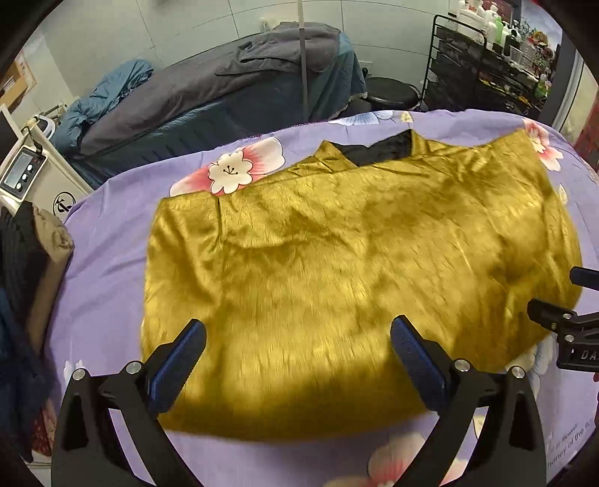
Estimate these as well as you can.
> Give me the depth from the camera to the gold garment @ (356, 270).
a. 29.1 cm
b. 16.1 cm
b
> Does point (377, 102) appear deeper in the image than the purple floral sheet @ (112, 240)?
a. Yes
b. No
a
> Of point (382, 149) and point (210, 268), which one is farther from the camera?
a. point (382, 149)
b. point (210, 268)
a
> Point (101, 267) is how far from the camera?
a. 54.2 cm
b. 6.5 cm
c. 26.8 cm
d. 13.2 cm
c
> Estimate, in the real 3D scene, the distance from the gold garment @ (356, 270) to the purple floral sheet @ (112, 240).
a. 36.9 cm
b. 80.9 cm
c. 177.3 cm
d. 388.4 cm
a
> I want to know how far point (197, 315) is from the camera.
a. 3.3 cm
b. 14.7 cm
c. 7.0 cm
b
